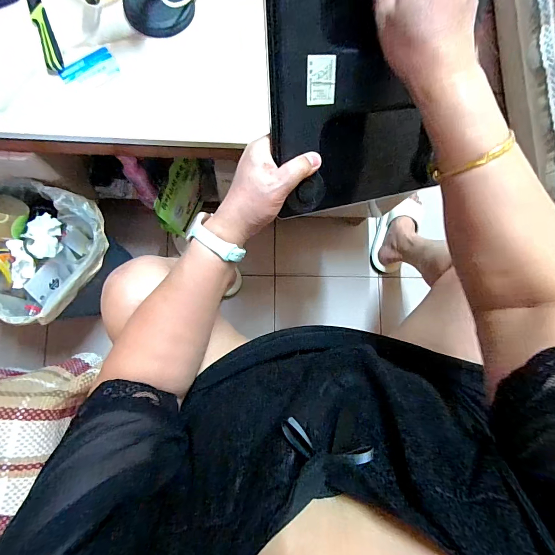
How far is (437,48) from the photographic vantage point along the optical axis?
0.872 ft

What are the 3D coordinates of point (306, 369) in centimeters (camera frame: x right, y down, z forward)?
(3.0, 9.6, 34.4)

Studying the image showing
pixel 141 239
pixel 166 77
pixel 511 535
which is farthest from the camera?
pixel 141 239

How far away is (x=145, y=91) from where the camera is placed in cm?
49.9

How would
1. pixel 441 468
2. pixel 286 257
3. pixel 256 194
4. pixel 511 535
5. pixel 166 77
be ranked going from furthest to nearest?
pixel 286 257 > pixel 166 77 > pixel 256 194 > pixel 441 468 > pixel 511 535

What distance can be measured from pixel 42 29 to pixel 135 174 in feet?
0.803

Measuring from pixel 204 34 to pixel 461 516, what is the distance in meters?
0.669

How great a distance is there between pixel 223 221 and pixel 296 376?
177 mm

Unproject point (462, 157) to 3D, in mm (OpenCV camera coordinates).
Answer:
(160, -105, 290)

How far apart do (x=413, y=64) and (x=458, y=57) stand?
0.116ft

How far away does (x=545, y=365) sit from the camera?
243 millimetres

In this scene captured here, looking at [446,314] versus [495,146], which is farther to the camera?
[446,314]

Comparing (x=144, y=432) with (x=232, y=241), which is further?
(x=232, y=241)

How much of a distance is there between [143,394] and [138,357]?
37 mm

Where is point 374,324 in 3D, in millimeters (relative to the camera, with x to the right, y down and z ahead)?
(272, 131, 932)

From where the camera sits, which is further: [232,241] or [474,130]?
[232,241]

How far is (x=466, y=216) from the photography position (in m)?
0.306

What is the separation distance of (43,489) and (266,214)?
11.30 inches

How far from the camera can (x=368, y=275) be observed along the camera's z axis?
0.940 m

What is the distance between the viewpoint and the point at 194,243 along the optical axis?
34.2cm

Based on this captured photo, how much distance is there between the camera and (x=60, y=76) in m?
0.473

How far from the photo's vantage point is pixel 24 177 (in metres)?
0.560

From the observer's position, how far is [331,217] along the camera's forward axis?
92.0 cm
